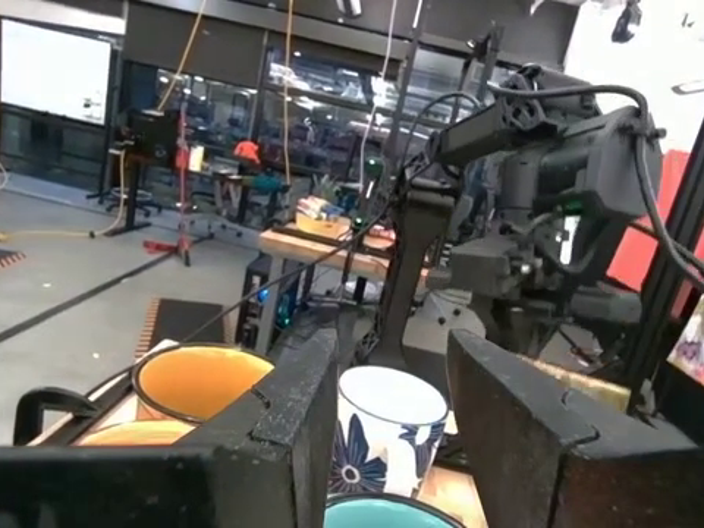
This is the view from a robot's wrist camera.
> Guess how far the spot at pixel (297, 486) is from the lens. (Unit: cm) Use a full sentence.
Relative to the camera, the spot at pixel (297, 486) sits at a depth of 6 centimeters.
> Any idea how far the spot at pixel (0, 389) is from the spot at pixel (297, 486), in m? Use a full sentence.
Between the spot at pixel (0, 389) and the spot at pixel (297, 486), the distance is 2.51 meters.
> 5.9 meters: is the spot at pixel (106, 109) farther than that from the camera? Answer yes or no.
no
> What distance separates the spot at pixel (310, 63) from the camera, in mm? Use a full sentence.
From the viewpoint of this photo, the spot at pixel (310, 63) is 4611 millimeters away.
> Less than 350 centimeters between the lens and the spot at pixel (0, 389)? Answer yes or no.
yes
